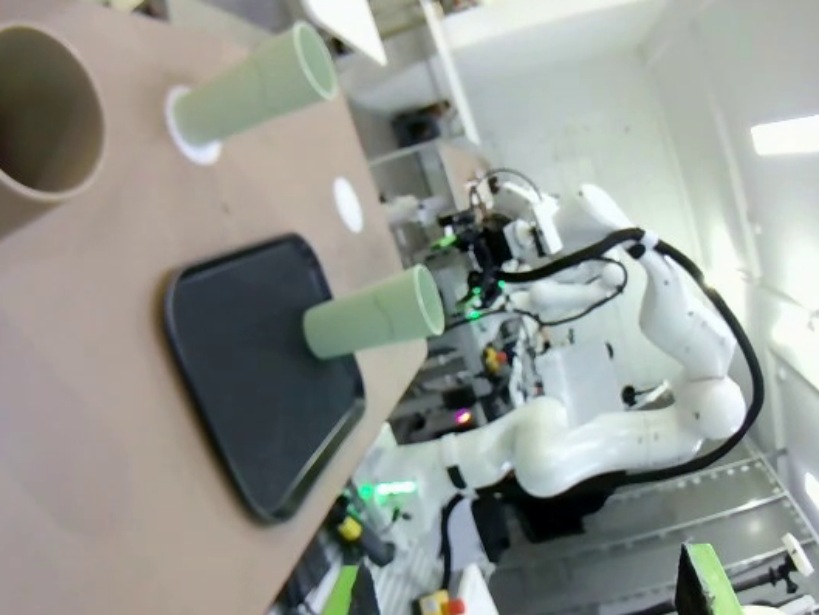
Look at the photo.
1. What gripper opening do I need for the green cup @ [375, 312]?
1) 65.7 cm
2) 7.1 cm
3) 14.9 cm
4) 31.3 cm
2
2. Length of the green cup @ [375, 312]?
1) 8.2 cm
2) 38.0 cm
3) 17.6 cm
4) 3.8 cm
3
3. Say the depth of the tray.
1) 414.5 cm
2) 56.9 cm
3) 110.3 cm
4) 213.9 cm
2
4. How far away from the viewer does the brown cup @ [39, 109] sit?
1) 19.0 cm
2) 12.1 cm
1
